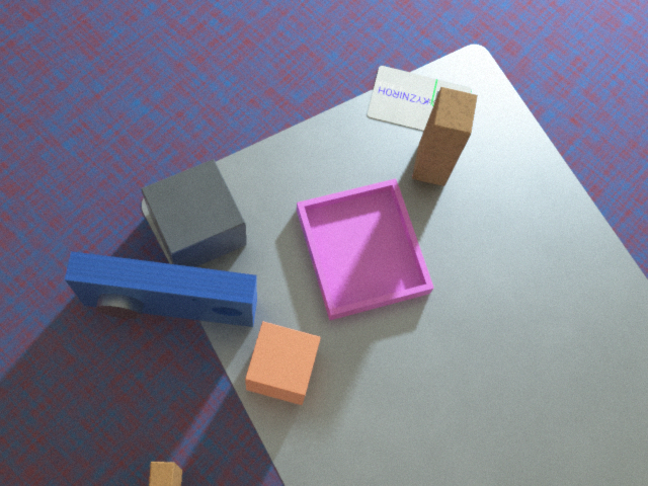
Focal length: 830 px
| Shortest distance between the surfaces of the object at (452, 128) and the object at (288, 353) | 171 mm |
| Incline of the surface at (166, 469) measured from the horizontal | 1° |
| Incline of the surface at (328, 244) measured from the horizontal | 0° |
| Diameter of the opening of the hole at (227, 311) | 23 mm |
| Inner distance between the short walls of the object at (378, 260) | 89 mm |
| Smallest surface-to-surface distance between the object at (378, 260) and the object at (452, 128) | 18 mm |
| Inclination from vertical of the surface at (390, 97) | 90° |
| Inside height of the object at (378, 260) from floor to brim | 11 mm |
